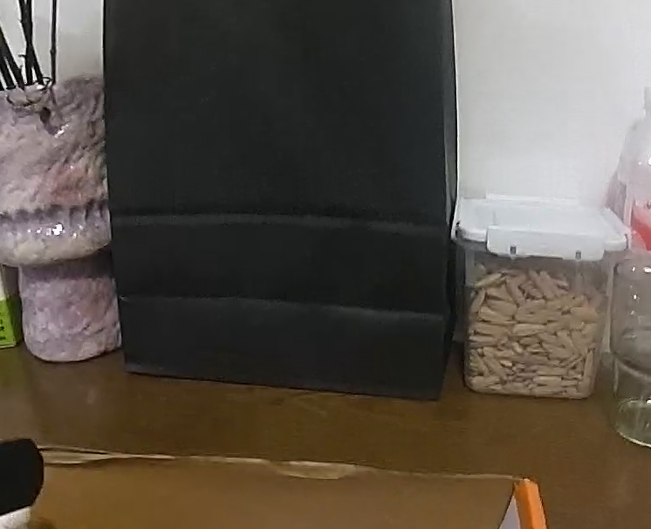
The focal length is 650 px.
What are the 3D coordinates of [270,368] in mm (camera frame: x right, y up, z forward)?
(-41, -77, 475)

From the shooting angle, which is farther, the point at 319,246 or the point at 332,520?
the point at 319,246

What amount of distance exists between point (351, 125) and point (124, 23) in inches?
7.37

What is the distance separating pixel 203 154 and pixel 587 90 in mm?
295

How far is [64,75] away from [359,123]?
1.075ft

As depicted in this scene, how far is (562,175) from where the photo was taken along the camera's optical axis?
19.58 inches

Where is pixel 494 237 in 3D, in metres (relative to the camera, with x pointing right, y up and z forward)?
(0.107, 0.019, 0.407)

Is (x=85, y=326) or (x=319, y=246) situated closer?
(x=319, y=246)

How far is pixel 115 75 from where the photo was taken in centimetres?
45.2

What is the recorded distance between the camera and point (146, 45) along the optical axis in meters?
0.442

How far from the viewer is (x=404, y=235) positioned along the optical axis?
1.393 ft

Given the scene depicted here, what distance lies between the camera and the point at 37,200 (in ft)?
1.570

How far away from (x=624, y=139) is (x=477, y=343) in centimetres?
21.0

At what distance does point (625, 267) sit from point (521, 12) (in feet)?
0.701

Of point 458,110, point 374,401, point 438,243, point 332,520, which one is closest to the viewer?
point 332,520

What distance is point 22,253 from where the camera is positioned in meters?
0.489

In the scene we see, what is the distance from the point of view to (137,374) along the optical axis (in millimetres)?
508

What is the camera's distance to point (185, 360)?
0.493 meters

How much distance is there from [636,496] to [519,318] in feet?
0.477

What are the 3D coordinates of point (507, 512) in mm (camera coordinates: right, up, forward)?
(75, -99, 243)

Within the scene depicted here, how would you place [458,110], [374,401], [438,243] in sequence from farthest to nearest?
[458,110]
[374,401]
[438,243]

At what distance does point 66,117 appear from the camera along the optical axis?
1.560 feet

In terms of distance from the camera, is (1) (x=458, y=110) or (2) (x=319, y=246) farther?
(1) (x=458, y=110)
